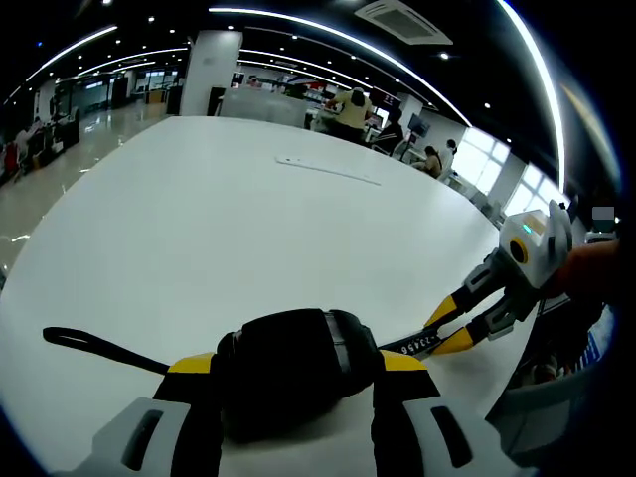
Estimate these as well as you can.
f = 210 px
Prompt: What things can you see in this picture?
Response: A white table with a black object with a strap, a thin white strip, two grippers with yellow-tipped fingers, and people at desks in the background.

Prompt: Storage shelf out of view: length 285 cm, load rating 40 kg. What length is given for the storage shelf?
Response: 285 cm

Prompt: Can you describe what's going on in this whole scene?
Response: Two grippers with yellow-tipped fingers are working over a white table, one on either side of a black object and the other holding a dark strip with pale numbers on it. Behind the table is a large office with a dark ceiling, bright curved strip lights and several people sitting or standing near desks.

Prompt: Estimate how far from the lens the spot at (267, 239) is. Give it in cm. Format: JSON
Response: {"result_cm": 24.6}

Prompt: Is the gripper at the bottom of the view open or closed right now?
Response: Partly open, around a black object

